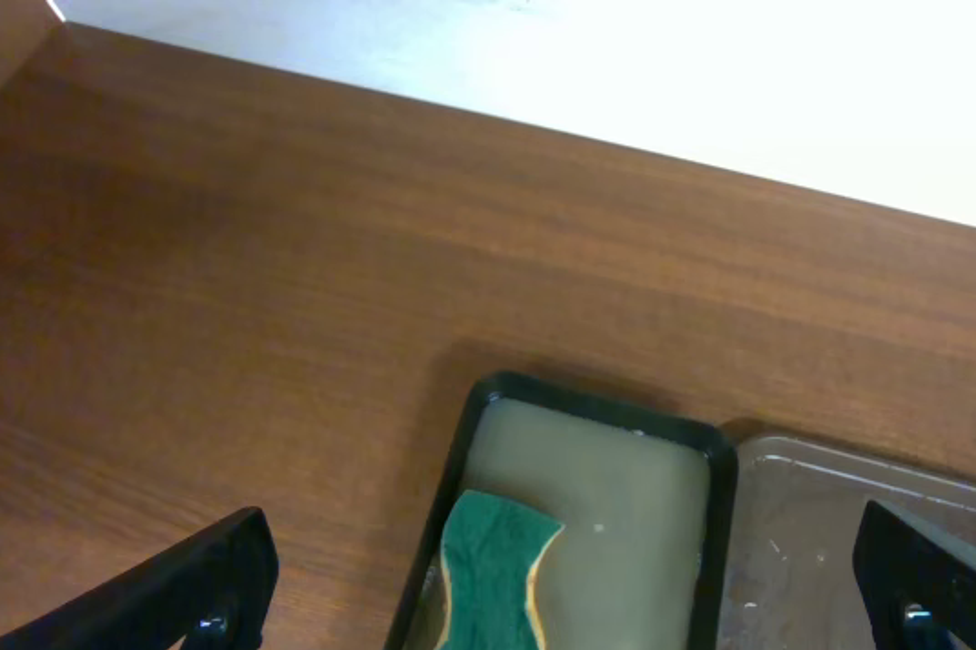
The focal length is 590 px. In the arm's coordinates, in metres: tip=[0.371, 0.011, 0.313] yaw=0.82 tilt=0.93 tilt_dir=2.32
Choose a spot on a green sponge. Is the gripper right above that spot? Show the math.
Green sponge: pixel (498, 534)
Where the gripper would land: (521, 606)
Offset right in the image ≈ -0.016 m
Offset up in the image ≈ 0.041 m
Image right, in the arm's axes = (cos(yaw), sin(yaw)) = (cos(0.82), sin(0.82)) = (0.682, 0.731)
Image up, in the arm's axes = (-sin(yaw), cos(yaw)) = (-0.731, 0.682)
Move = offset right · image right + offset up · image up = -0.016 · (0.682, 0.731) + 0.041 · (-0.731, 0.682) = (-0.041, 0.016) m
New position = tip + move = (0.371, 0.011) + (-0.041, 0.016) = (0.330, 0.027) m
Length of the move = √((-0.041)² + 0.016²) = 0.044 m
Lined up (within 0.02 m)? 0.044 ≥ 0.02, so no
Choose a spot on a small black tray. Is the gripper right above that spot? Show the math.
Small black tray: pixel (505, 385)
Where the gripper would land: (521, 606)
Offset right in the image ≈ -0.018 m
Offset up in the image ≈ 0.147 m
Image right, in the arm's axes = (cos(yaw), sin(yaw)) = (cos(0.82), sin(0.82)) = (0.682, 0.731)
Image up, in the arm's axes = (-sin(yaw), cos(yaw)) = (-0.731, 0.682)
Move = offset right · image right + offset up · image up = -0.018 · (0.682, 0.731) + 0.147 · (-0.731, 0.682) = (-0.120, 0.087) m
New position = tip + move = (0.371, 0.011) + (-0.120, 0.087) = (0.251, 0.098) m
Length of the move = √((-0.120)² + 0.087²) = 0.148 m
Lined up (within 0.02 m)? 0.148 ≥ 0.02, so no
